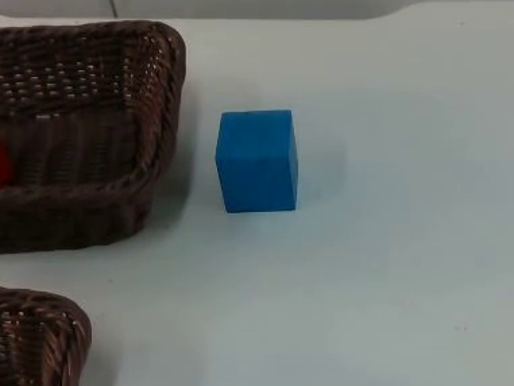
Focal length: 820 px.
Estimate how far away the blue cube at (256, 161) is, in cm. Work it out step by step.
Real span: about 6.8 cm
Opposite edges: (254, 110), (258, 211)
Apparent span = sqrt((258 - 254)^2 + (211 - 110)^2) = 101 px
Distance = focal length * real span / apparent span = 820 * 6.8 / 101 = 55.2 cm
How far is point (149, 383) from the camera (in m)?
0.482
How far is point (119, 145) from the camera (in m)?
0.606
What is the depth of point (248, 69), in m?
0.687
